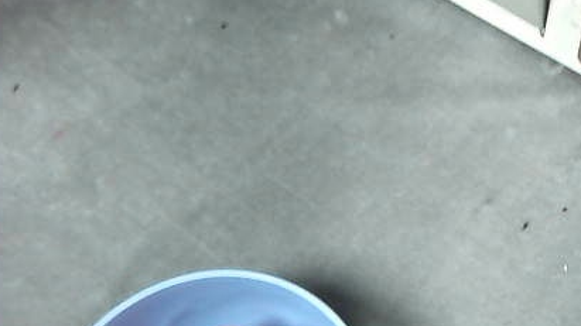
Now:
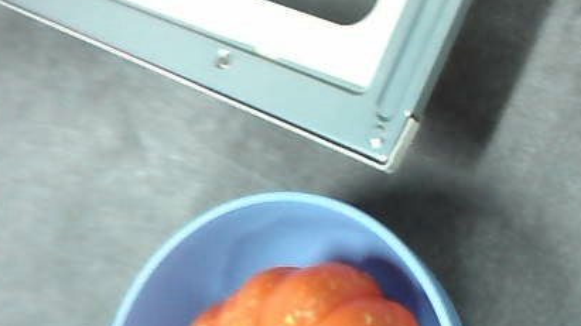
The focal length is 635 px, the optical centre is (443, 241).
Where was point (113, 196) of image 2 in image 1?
[50, 225]
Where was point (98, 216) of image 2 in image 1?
[27, 239]
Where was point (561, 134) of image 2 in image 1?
[458, 281]
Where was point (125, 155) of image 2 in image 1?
[73, 193]
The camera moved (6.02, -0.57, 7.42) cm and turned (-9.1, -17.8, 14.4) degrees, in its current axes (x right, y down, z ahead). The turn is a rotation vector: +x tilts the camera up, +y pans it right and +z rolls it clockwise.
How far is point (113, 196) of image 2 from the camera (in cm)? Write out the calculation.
Match in image 1: (50, 225)
Lens distortion: small
Corrected for the turn = (50, 225) rotated by (9.1, 17.8, -14.4) degrees = (278, 196)
Parallax in x = 278 - 113 = 165 px
Pixels from centre = 278 - 443 = -165 px
Depth = (focal length * move right - pixels from centre * move ahead) / parallax = (635 * 6.02 - (-165) * 7.42) / 165 = (3822.7 - (-1224.3)) / 165 = 5047 / 165 = 30.6 cm
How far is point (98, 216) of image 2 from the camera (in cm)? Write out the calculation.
Match in image 1: (27, 239)
Lens distortion: small
Corrected for the turn = (27, 239) rotated by (9.1, 17.8, -14.4) degrees = (265, 212)
Parallax in x = 265 - 98 = 167 px
Pixels from centre = 265 - 443 = -178 px
Depth = (focal length * move right - pixels from centre * move ahead) / parallax = (635 * 6.02 - (-178) * 7.42) / 167 = (3822.7 - (-1320.76)) / 167 = 5143.46 / 167 = 30.8 cm
